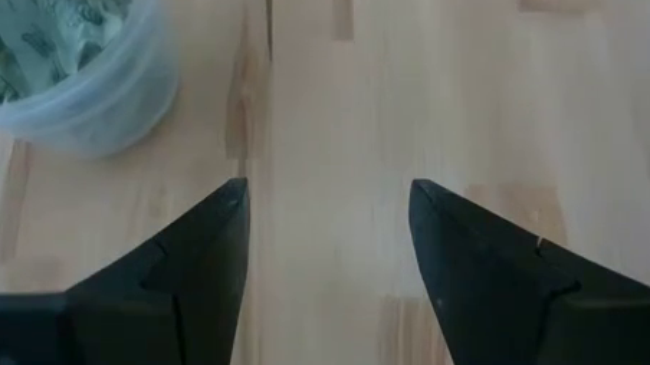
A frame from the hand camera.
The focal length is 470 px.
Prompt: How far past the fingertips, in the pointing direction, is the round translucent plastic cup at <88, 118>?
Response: 6.2 cm

